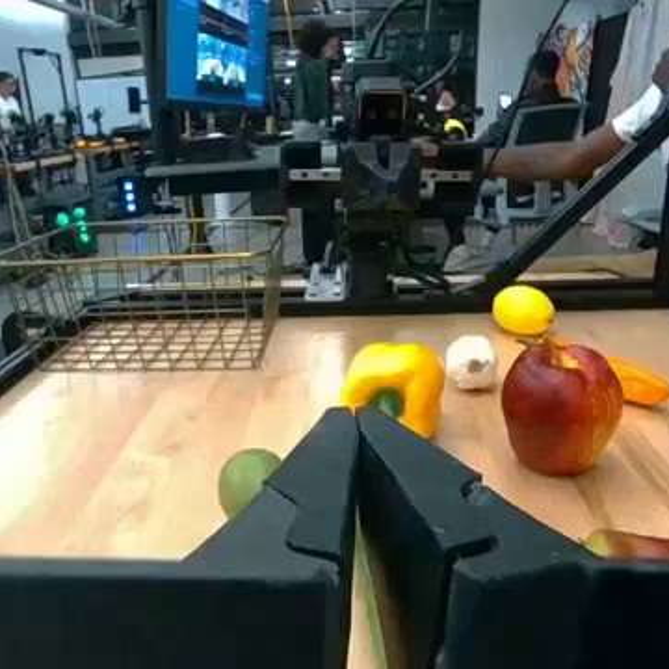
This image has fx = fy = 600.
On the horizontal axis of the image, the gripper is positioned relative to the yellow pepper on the left.
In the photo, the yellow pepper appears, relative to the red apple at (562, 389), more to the left.
